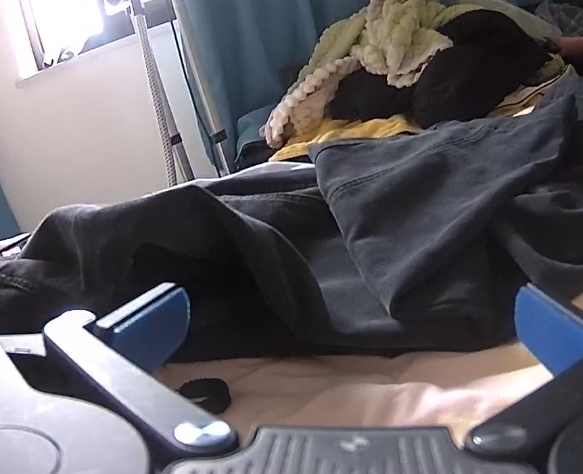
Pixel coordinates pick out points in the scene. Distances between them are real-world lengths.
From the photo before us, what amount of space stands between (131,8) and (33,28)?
2.345 feet

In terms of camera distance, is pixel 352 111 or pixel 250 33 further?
pixel 250 33

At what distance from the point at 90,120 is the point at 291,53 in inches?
29.71

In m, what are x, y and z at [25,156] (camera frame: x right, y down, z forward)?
(-1.035, -0.271, 1.746)

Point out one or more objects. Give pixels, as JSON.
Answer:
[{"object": "garment", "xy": [465, 192]}]

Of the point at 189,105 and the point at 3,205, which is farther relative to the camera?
the point at 3,205

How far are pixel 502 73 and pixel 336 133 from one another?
40.9 centimetres

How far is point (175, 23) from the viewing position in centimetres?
118.1

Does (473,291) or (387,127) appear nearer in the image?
(473,291)

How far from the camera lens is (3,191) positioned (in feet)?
5.95

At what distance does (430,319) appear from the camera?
28.6 centimetres

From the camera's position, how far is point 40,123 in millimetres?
1687

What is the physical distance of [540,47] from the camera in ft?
3.47

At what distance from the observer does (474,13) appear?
3.538 feet

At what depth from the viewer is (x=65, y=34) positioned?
1634 mm

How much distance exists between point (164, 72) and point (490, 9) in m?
0.90

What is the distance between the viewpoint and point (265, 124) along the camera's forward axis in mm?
1293

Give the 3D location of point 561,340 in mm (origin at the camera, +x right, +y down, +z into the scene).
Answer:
(57, 24, 97)
